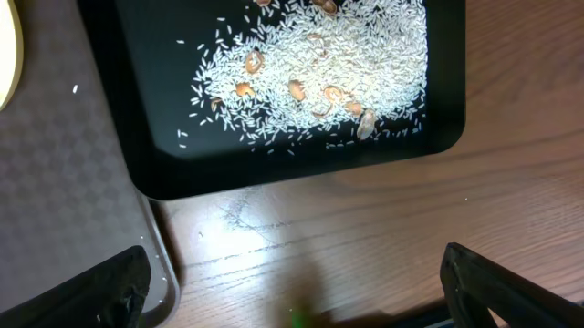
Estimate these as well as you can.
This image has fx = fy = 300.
[request] How do the spot at <125, 136> and the spot at <575, 234> compare, which is closer to the camera? Answer in a sentence.
[reply] Pretty sure it's the spot at <125, 136>.
[request] Give me the range from the camera to the spot at <380, 56>. Round it. Tell me briefly.
[reply] Maybe 26 centimeters.
[request] Am I right that the spot at <376, 24> is closer to the camera than the spot at <495, 224>, or not? Reply YES or NO.
[reply] YES
[request] Can you tell if the spot at <474, 153> is more than 20 centimeters away from the camera? Reply YES or NO.
[reply] YES
[request] The spot at <554, 274> is how far from the camera? Round it. Answer in a sentence.
[reply] I'd say 35 centimeters.
